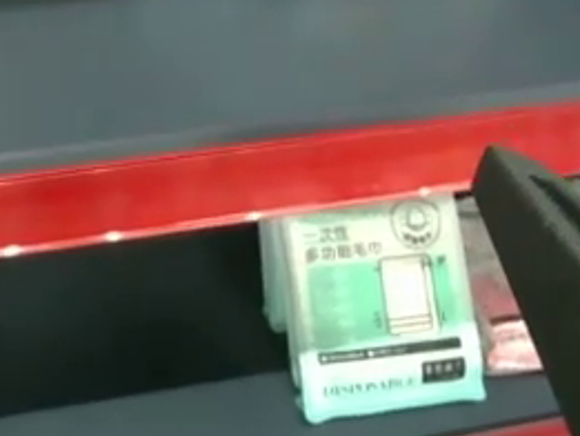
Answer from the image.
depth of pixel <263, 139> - 35.8 cm
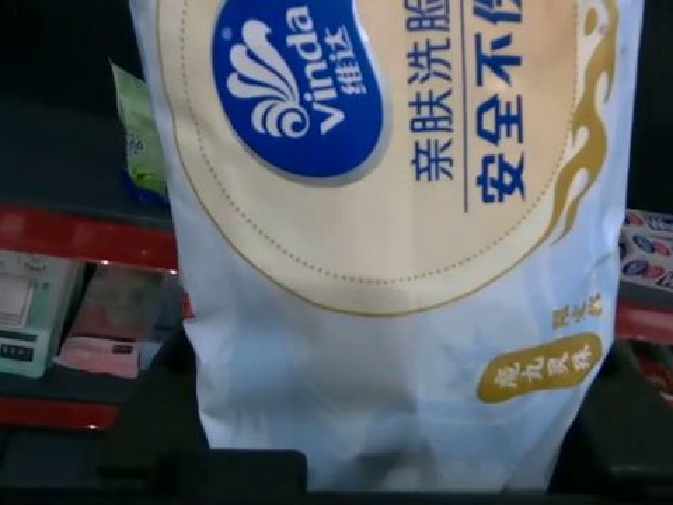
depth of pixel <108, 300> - 74.5 cm
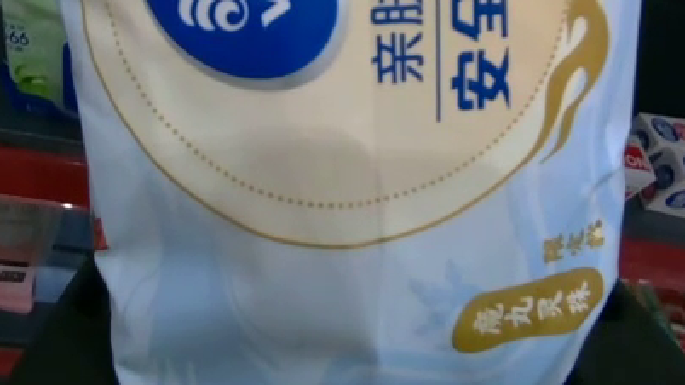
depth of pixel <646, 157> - 46.6 cm
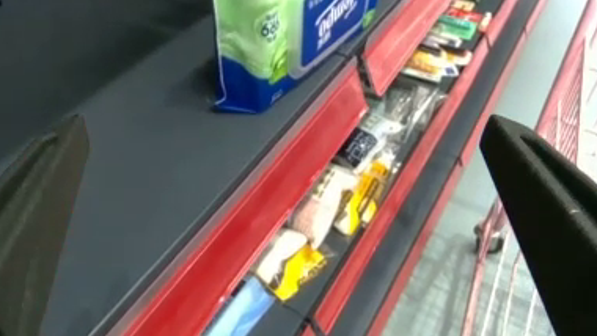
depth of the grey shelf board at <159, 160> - 32.1 cm
